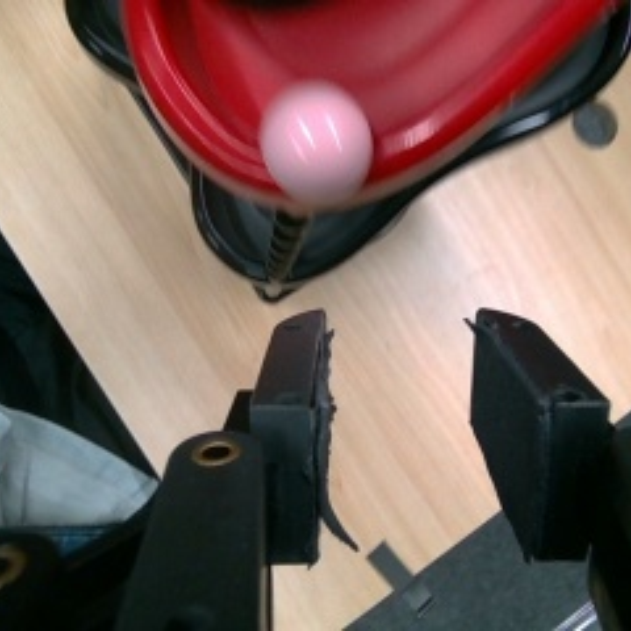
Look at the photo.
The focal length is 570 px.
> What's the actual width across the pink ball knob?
roughly 33 millimeters
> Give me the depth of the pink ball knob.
About 154 millimeters from the camera.
